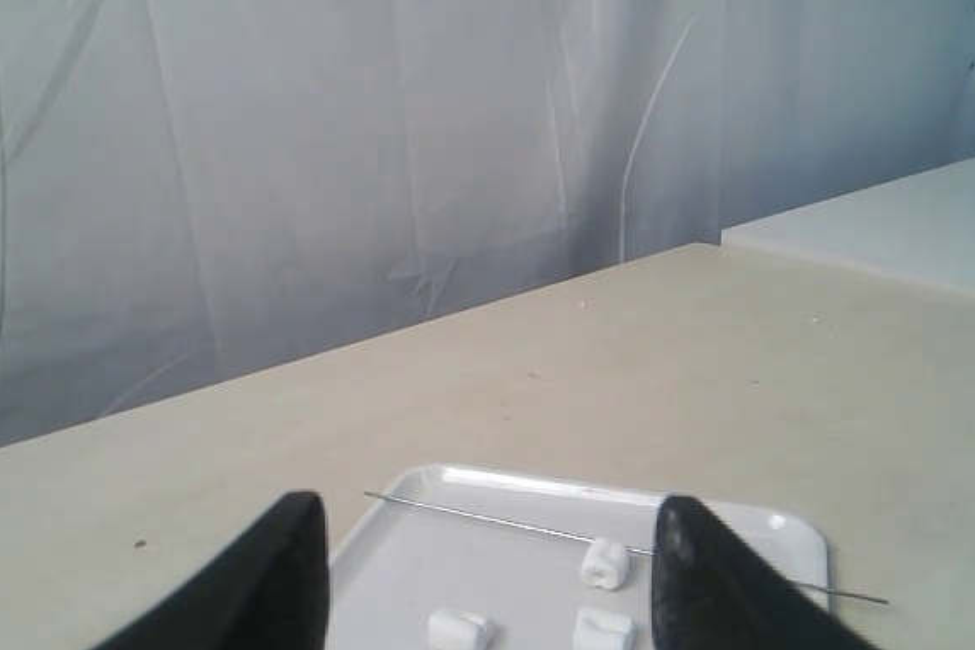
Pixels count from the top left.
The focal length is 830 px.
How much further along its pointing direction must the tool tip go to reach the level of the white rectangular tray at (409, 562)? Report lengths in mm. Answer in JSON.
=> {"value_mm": 306}
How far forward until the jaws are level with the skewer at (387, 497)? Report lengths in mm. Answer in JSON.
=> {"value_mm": 364}
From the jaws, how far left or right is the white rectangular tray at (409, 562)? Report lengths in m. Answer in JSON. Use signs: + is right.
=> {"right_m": -0.045}
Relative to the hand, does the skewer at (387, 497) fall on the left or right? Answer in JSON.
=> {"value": "left"}
